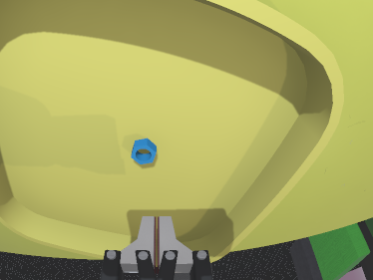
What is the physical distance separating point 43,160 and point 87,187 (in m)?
0.04

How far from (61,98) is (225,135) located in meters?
0.09

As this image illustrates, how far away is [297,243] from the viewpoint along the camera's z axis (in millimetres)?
1903

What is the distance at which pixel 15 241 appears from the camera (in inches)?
7.66

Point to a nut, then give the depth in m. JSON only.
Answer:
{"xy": [143, 157], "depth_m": 0.127}

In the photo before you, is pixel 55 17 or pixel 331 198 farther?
pixel 331 198

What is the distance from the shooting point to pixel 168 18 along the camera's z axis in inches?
3.46

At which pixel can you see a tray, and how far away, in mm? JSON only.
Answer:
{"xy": [122, 83], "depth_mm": 103}

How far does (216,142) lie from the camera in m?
0.13

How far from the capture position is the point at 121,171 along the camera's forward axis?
136 millimetres

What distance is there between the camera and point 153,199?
0.505 feet

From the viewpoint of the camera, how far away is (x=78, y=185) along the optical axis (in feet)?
0.46

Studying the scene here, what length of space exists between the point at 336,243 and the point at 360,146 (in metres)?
1.44

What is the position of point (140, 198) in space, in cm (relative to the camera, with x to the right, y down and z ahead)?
(-3.2, 4.2, 15.2)

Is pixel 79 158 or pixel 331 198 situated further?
pixel 331 198

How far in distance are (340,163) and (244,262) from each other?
246.8 centimetres

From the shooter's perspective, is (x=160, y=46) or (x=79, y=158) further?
(x=79, y=158)

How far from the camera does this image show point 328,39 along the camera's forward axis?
0.10 metres

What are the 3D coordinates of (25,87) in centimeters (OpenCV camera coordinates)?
(-8.5, -3.2, 9.5)
